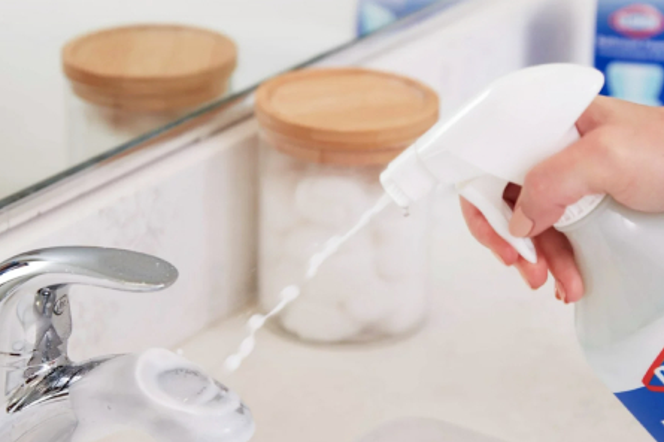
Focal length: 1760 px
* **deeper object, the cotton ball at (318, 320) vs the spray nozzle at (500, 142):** the cotton ball
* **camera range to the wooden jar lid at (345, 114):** 95.2 centimetres
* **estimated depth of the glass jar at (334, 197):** 95.0 centimetres
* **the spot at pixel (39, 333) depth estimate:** 74.8 centimetres
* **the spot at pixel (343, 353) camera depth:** 98.9 centimetres
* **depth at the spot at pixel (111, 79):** 93.9 centimetres
